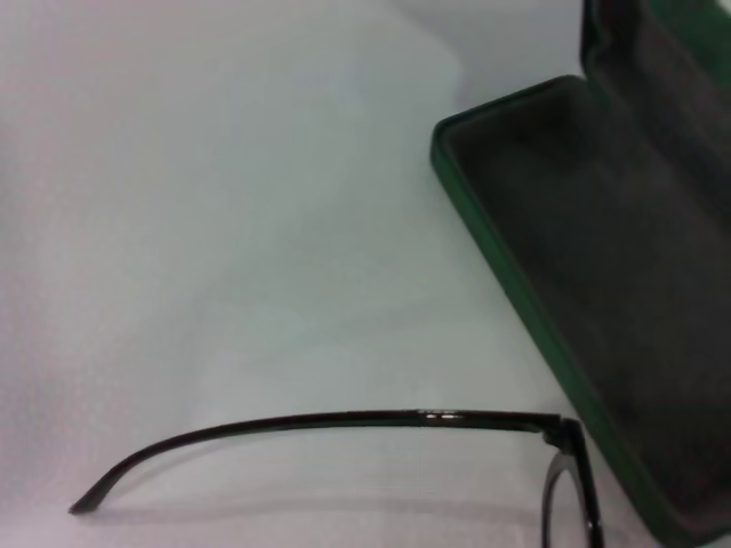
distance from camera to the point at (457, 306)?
approx. 22.2 centimeters
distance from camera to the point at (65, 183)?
approx. 23.6 centimeters
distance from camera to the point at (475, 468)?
approx. 20.1 centimeters
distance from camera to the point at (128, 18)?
approx. 26.7 centimeters
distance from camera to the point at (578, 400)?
approx. 20.7 centimeters
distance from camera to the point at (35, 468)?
approx. 19.7 centimeters
